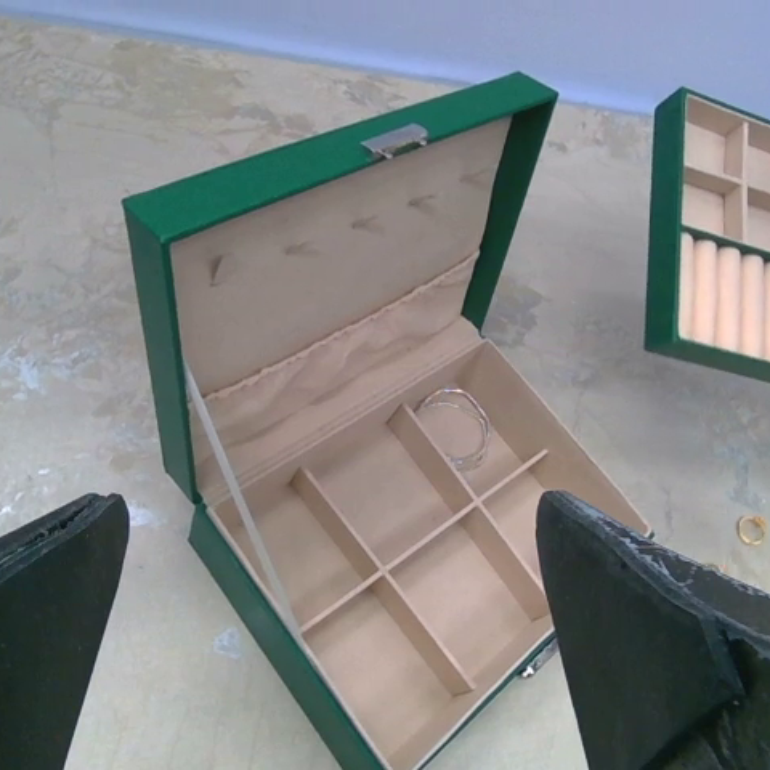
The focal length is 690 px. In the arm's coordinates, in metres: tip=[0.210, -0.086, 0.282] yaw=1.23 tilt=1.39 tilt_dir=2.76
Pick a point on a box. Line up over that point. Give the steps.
Box: at (318, 252)
Spot straight below the gripper: (214, 693)
Error right in the picture ~ 0.014 m
Error up in the picture ~ 0.174 m
Picture right, in the arm's axes = (cos(yaw), sin(yaw)) = (cos(1.23), sin(1.23)) = (0.334, 0.942)
Picture up, in the arm's axes = (-sin(yaw), cos(yaw)) = (-0.942, 0.334)
Move = error right * picture right + error up * picture up = 0.014 * (0.334, 0.942) + 0.174 * (-0.942, 0.334) = (-0.159, 0.071) m
Target = tip + move = (0.210, -0.086) + (-0.159, 0.071) = (0.051, -0.015) m
Distance to move = sqrt((-0.159)**2 + 0.071**2) = 0.174 m
Lined up already (within 0.02 m)? 0.174 >= 0.02, so no
